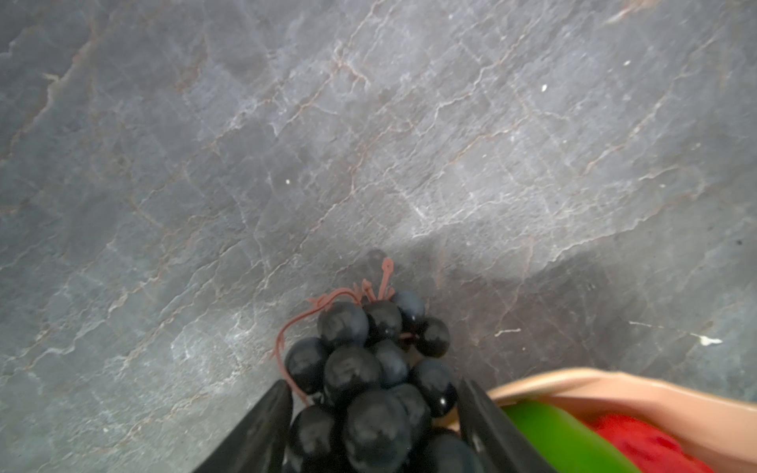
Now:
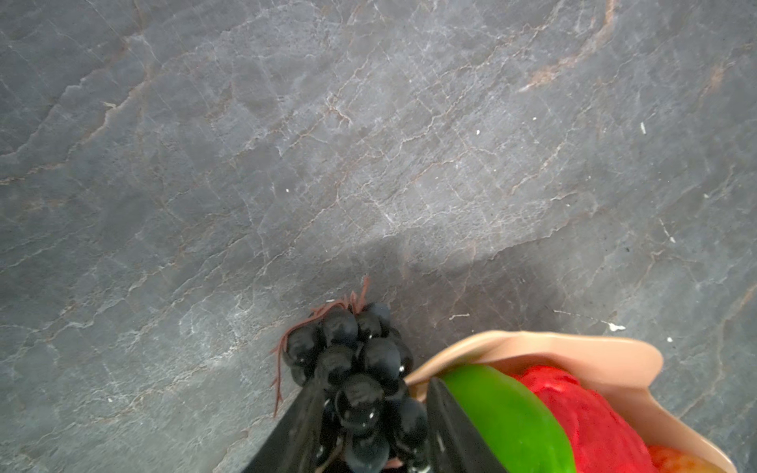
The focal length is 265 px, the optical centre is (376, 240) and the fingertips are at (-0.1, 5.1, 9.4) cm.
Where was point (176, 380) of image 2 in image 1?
[174, 408]
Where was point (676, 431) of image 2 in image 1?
out of view
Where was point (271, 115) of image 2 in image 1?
[260, 79]
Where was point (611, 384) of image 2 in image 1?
[724, 453]
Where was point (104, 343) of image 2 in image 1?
[90, 370]
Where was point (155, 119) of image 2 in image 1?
[111, 93]
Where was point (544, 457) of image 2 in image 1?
out of view
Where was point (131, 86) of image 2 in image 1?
[74, 48]
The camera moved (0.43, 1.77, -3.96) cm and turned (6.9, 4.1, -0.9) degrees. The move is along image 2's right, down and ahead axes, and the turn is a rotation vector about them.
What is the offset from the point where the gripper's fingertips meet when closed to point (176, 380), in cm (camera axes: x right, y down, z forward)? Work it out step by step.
In image 1: (174, 408)
Lens distortion: small
Without the rotation = (174, 408) rotated by (-6.9, -4.1, 0.9) degrees = (117, 466)
Parallax in y = 466 − 380 = 86 px
Pixels from centre = 466 − 240 = 226 px
Depth = (focal length × move down − pixels from centre × move ahead) ÷ parallax = (265 × 1.77 − 226 × (-3.96)) ÷ 86 = (469.05 − (-894.96)) ÷ 86 = 1364.01 ÷ 86 = 15.9 cm
Right of the camera ≈ -12.1 cm
Down from the camera ≈ 7.8 cm
Offset = (right, down, depth) − fingertips = (-12.1, 7.8, 15.9) − (-0.1, 5.1, 9.4) = (-12.0, 2.7, 6.5) cm
Would closing now pinch that exact spot? no
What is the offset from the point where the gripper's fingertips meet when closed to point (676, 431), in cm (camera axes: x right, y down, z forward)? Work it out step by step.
In image 1: out of view, so can't triangulate
Depth by eye ≈ 13.9 cm
Right of the camera ≈ 15.8 cm
Down from the camera ≈ 9.4 cm
Offset = (right, down, depth) − fingertips = (15.8, 9.4, 13.9) − (-0.1, 5.1, 9.4) = (15.9, 4.3, 4.5) cm
Would closing now pinch that exact spot? no
